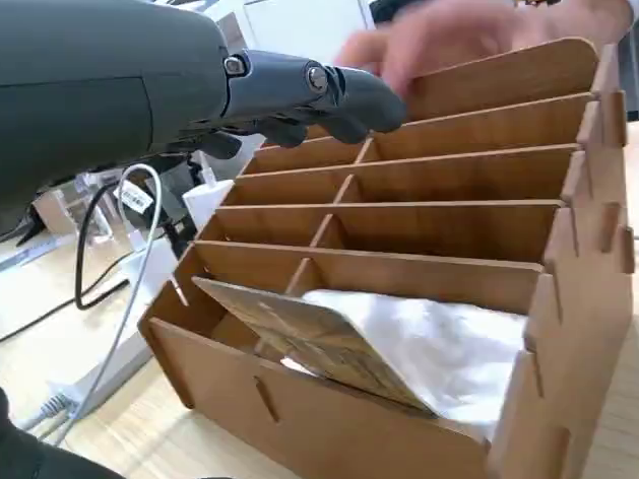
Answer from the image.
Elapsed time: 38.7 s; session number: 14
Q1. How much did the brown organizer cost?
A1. I can't tell from the photo.

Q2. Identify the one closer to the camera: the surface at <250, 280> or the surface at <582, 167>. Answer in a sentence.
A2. It's the surface at <582, 167>.

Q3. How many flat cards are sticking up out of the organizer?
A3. One

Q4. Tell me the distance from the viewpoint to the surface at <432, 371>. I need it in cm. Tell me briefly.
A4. 15.7 cm.

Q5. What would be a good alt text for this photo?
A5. A dark robotic hand reaches over a brown tiered organizer on a light wooden table, with a blurred human hand behind it.

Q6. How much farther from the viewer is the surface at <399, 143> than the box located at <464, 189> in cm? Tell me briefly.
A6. About 3.3 cm further away.

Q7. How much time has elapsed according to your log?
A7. 38.7 s

